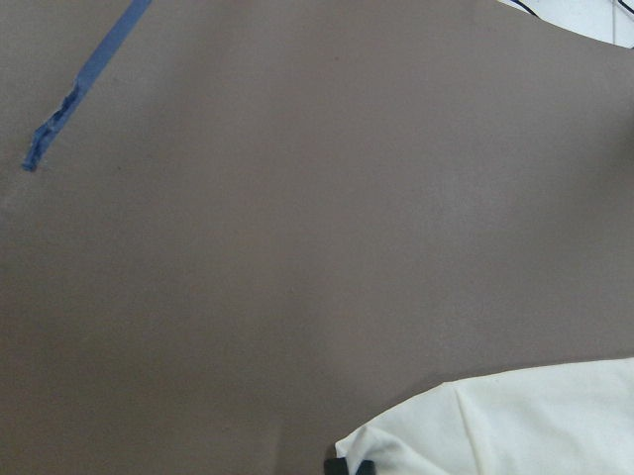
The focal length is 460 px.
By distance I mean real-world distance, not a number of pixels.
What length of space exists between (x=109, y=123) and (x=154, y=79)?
0.04 meters

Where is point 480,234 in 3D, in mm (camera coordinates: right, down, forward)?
(91, -3, 258)

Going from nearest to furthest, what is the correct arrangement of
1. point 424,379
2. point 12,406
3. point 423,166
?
point 12,406, point 424,379, point 423,166

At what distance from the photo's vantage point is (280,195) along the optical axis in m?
0.24

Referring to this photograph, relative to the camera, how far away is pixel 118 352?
196 millimetres

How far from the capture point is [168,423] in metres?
0.19

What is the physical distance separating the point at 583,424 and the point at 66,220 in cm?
26.7

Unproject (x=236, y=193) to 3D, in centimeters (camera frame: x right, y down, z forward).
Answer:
(-4.2, -2.4, 23.7)

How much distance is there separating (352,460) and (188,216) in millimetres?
134

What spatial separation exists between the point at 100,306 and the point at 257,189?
9.2cm

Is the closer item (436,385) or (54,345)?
(54,345)

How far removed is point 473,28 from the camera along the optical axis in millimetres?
325

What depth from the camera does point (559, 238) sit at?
0.27 m

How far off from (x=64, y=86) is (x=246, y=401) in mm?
186

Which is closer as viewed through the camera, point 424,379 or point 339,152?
point 424,379

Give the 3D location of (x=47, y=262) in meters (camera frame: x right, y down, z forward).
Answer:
(-0.120, 0.010, 0.204)

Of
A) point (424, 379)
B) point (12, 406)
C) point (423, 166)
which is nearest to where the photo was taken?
point (12, 406)

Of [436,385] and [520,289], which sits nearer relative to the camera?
[436,385]

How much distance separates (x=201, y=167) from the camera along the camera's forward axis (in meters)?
0.24

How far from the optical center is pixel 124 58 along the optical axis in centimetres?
25.5

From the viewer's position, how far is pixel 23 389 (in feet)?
0.60

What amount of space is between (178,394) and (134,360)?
0.02 metres

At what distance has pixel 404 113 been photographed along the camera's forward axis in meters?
0.28
